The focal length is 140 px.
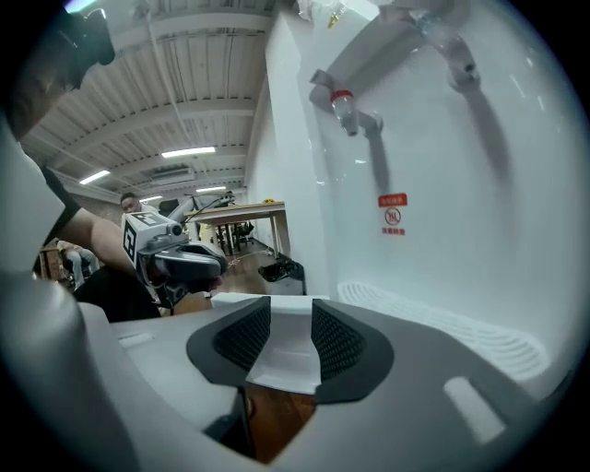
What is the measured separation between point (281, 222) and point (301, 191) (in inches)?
48.38

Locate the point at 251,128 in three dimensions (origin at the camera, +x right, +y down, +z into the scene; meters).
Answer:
(-1.053, -2.608, 2.929)

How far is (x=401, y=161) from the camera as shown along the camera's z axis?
11.1 cm

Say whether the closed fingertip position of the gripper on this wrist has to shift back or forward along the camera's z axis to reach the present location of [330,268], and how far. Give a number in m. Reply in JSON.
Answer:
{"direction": "forward", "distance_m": 0.108}

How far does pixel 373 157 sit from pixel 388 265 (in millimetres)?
130

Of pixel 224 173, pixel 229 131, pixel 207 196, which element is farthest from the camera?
pixel 224 173

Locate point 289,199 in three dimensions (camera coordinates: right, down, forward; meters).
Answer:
(-0.027, -0.210, 0.870)

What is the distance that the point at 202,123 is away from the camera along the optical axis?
90.57 inches

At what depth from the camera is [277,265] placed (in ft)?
2.947

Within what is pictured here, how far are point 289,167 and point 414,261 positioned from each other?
78.7 cm

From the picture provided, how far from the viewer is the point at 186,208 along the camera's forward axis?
1.030m

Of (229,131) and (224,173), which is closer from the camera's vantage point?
(229,131)

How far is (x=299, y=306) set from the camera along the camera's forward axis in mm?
247

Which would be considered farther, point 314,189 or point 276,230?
point 276,230

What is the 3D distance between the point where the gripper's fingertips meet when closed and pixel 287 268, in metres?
0.754

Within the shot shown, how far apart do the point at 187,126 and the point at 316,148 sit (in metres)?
3.852

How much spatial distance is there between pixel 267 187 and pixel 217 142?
2.620 m

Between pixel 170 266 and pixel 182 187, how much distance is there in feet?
20.949

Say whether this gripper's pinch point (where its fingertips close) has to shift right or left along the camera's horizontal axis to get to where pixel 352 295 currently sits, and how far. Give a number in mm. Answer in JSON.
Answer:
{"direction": "right", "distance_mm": 83}

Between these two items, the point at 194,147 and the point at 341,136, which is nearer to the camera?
the point at 341,136

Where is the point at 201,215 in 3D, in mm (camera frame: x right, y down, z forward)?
(-780, -146, 1051)

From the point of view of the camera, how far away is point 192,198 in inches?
42.16

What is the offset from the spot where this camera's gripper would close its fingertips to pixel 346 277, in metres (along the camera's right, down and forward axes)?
(0.085, 0.014, 0.085)

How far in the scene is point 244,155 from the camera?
3.752 m

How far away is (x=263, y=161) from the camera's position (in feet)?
7.435

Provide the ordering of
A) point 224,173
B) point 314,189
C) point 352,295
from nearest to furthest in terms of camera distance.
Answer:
point 352,295
point 314,189
point 224,173

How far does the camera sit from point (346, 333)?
2.60 inches
